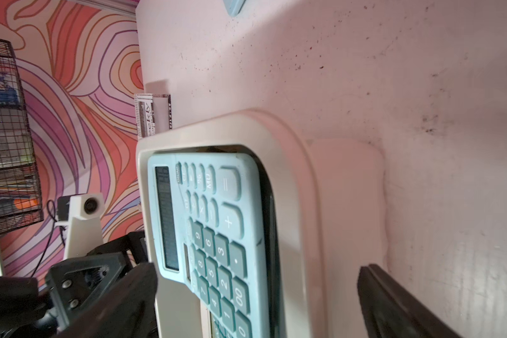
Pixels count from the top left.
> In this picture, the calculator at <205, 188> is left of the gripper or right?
Left.
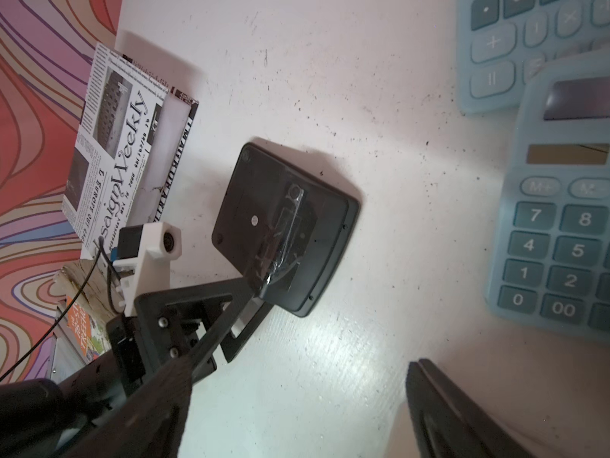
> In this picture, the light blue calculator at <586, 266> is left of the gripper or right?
Right.
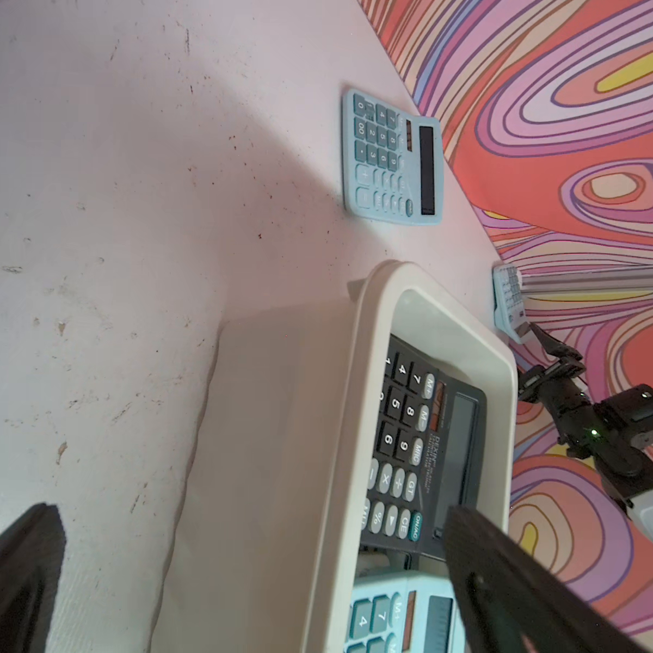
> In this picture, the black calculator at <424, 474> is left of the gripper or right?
Right.
